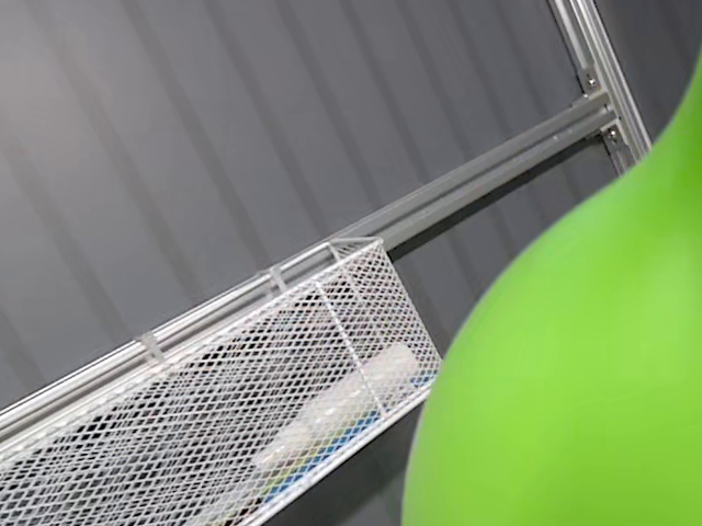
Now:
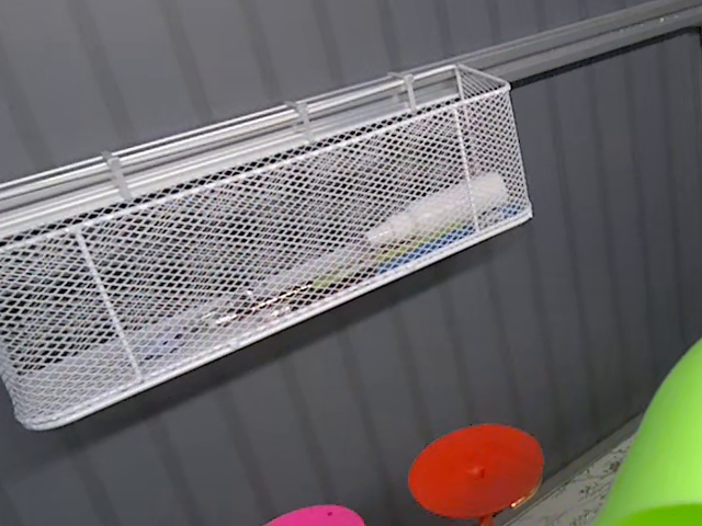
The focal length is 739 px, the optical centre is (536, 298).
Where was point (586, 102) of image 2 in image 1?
[497, 241]
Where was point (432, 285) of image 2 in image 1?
[373, 491]
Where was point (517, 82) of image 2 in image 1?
[409, 241]
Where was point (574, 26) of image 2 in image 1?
[459, 170]
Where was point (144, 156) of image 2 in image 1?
out of view
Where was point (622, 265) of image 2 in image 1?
hidden
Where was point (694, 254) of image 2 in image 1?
hidden
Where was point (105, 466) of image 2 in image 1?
out of view
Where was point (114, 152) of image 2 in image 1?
out of view
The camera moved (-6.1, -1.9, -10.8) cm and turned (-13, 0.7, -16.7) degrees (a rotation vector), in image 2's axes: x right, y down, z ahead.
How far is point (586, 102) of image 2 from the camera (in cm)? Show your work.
Same point in image 1: (497, 241)
Lens distortion: small, but non-square pixels can throw off triangulation
Depth ≈ 80.7 cm
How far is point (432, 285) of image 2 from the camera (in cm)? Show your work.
Same point in image 1: (373, 491)
Lens distortion: small, but non-square pixels can throw off triangulation
Depth ≈ 74.2 cm
